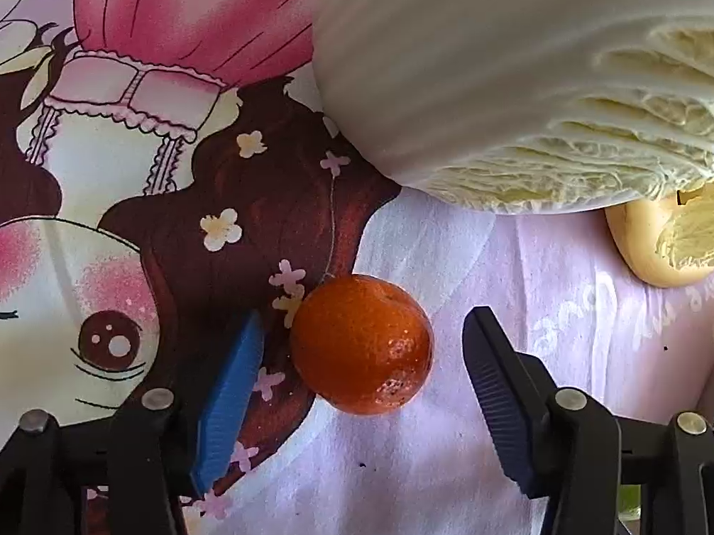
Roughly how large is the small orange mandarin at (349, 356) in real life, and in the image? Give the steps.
Physical span ≈ 3.7 cm
Edge pixels: (314, 392), (410, 296)
Apparent span = √((410 - 314)² + (392 - 296)²) = 136 px
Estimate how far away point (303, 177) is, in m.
0.14
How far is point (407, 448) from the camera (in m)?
0.13
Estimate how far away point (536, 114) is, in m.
0.08
